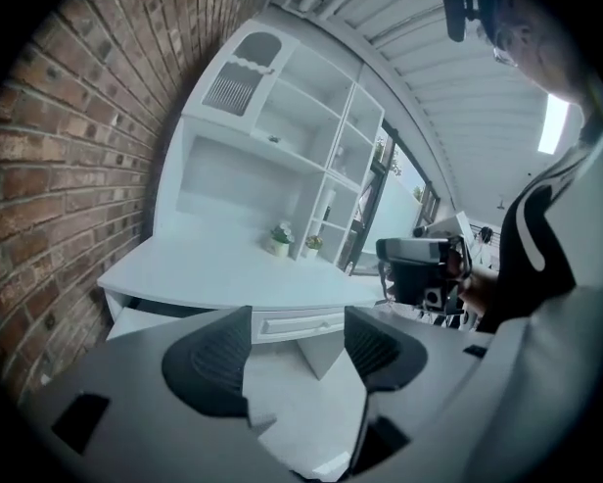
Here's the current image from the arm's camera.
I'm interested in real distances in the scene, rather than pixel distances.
d(pixel x=301, y=146, pixel x=394, y=279): 37 in.
Euclidean pixel x=311, y=213–pixel x=347, y=130: 21 in.
farthest of pixel x=394, y=279 and pixel x=301, y=146: Pixel x=301, y=146.
farther object (pixel x=311, y=213 | pixel x=242, y=130): Pixel x=311, y=213.
